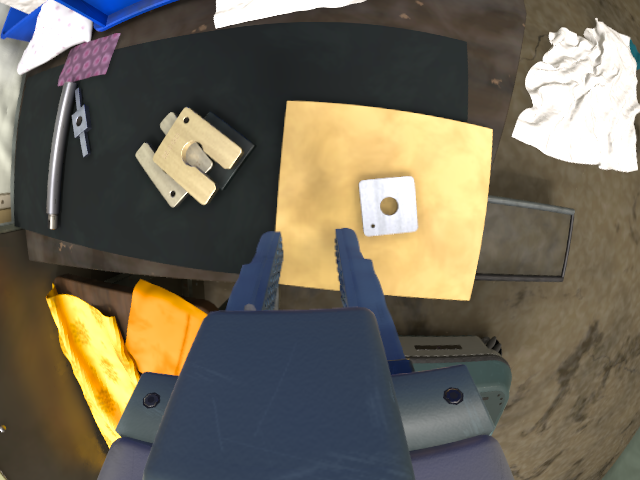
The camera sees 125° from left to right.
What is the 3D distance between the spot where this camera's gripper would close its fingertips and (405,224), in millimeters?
67

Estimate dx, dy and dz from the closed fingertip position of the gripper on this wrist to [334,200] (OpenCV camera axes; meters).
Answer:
(0.016, -0.028, 0.027)

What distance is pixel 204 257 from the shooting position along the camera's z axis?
0.214 m

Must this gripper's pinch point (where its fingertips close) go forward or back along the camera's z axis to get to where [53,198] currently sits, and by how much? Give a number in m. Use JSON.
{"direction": "forward", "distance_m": 0.035}

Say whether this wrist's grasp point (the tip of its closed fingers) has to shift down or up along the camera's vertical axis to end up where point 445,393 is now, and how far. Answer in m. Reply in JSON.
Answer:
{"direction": "down", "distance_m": 0.031}

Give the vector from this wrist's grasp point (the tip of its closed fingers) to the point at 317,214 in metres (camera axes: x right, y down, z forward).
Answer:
(0.005, -0.019, 0.029)

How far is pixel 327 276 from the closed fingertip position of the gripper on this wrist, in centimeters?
4.5

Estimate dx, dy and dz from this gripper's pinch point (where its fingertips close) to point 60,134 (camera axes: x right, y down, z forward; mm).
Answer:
(-246, -105, 24)

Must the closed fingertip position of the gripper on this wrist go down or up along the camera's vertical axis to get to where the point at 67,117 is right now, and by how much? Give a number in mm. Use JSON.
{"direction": "up", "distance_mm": 122}

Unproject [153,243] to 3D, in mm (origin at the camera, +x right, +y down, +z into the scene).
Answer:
(-138, 3, 215)

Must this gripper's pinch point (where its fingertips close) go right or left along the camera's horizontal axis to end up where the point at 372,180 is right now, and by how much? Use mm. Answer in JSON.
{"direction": "right", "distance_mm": 40}

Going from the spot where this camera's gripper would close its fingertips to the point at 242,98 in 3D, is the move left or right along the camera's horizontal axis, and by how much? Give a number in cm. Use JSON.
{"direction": "left", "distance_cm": 5.0}

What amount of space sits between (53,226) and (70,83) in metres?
0.145

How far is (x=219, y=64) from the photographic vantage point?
7.36 inches

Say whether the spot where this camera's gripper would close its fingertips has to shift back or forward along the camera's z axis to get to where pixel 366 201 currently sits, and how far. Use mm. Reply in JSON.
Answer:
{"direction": "forward", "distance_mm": 19}

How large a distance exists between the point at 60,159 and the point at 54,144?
1.7 centimetres

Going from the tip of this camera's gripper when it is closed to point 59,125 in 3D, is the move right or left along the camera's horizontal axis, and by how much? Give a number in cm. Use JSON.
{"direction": "left", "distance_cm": 24.7}

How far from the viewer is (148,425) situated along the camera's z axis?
0.046m

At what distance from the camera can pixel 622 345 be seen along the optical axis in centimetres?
79.5
